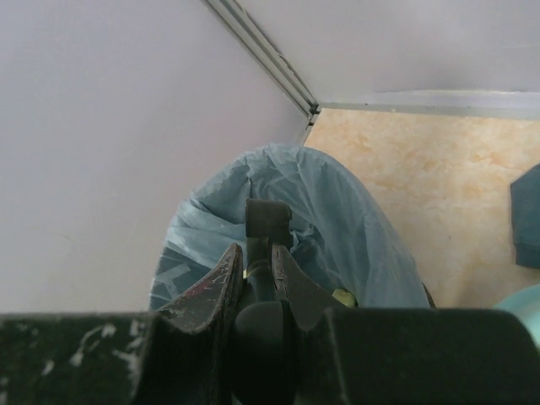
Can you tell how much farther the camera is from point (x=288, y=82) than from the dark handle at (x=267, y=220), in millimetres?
roughly 495 millimeters
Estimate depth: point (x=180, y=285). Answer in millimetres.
roughly 338 millimeters
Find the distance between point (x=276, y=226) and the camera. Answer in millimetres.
roughly 188 millimeters
